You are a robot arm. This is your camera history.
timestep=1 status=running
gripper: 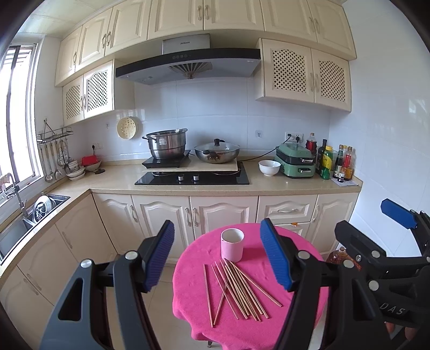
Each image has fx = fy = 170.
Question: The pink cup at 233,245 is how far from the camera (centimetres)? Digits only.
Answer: 52.0

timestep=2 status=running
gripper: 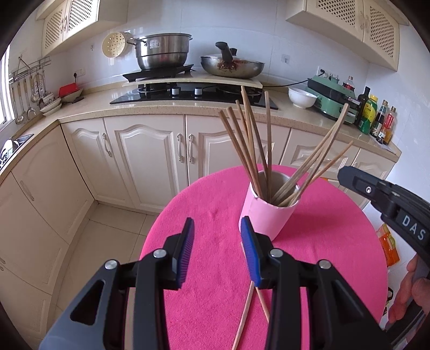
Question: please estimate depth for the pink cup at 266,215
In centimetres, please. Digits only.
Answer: 22.1

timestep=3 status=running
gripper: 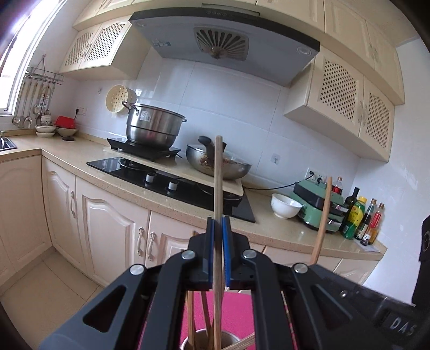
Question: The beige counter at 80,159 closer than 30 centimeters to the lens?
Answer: no

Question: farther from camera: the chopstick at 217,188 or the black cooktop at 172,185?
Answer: black cooktop

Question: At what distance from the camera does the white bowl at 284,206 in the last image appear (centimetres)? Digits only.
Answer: 65.6

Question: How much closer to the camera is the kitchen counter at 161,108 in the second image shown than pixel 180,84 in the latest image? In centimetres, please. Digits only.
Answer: 40.4

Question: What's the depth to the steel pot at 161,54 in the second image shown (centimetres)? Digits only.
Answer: 56.7

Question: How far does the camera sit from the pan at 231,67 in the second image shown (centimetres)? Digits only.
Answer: 57.1

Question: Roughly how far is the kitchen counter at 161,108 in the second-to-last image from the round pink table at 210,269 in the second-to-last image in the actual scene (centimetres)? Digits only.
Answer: 55.4

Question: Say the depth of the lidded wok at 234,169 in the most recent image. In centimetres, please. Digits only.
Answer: 67.8

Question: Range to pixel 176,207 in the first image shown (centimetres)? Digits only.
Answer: 100.4

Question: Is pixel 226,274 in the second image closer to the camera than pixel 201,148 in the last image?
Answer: yes

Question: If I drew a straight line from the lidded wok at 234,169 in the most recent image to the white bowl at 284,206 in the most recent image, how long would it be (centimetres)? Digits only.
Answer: 26.3

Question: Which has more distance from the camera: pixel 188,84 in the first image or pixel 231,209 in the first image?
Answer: pixel 188,84 in the first image

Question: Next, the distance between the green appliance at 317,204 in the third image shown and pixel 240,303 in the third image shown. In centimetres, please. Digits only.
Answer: 55.0

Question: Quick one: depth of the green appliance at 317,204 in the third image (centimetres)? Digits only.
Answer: 63.6

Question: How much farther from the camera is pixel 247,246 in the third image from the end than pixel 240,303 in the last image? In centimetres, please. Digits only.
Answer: 33.3

